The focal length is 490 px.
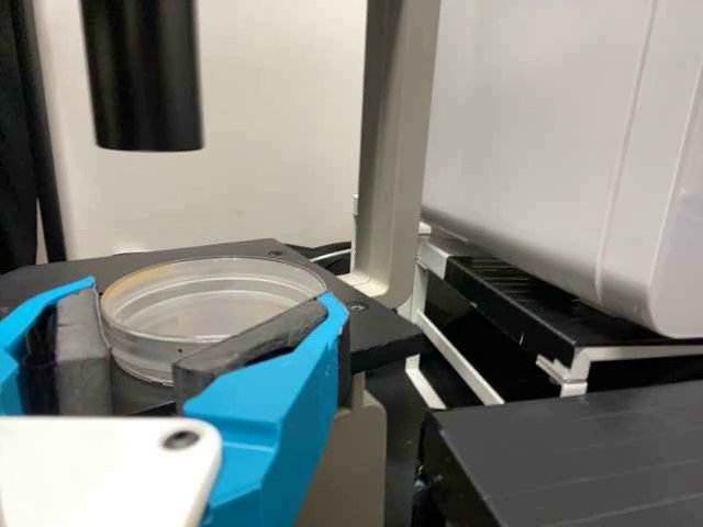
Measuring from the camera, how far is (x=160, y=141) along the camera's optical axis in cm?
20.2

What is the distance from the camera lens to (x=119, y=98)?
19.6 centimetres

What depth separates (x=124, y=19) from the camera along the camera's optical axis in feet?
0.601

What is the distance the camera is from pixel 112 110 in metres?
0.198

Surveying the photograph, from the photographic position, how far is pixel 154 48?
190 mm

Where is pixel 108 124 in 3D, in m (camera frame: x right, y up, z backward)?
(-0.097, 0.055, -0.201)

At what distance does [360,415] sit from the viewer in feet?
0.881

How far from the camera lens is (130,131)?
0.654 ft

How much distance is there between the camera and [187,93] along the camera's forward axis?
7.99 inches

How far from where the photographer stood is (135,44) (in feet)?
0.617
